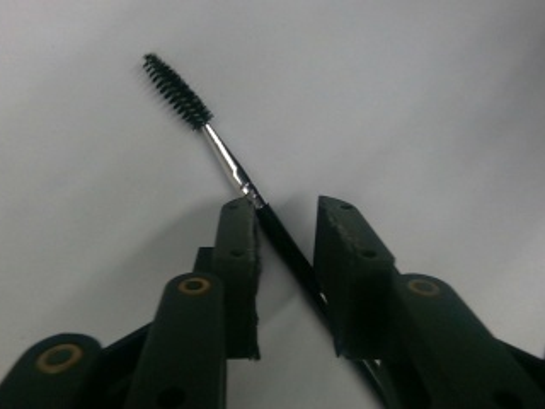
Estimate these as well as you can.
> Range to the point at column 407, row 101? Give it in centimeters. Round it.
12 cm
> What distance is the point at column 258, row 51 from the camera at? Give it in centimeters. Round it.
12 cm
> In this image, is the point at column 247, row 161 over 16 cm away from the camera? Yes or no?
no
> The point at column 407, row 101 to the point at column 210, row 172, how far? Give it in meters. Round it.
0.07 m
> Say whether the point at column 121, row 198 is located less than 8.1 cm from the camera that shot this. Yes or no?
no
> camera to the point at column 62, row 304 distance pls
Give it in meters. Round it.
0.10 m
